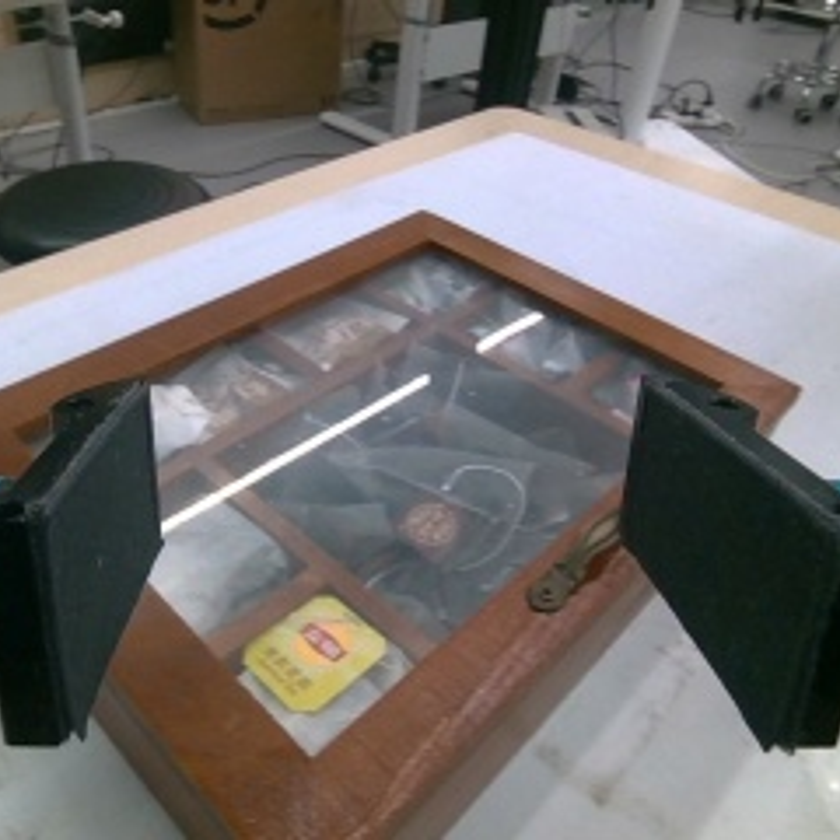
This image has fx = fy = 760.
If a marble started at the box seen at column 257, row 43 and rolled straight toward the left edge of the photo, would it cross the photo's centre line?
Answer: no
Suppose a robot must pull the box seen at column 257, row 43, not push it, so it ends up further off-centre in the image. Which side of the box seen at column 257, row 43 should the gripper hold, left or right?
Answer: left
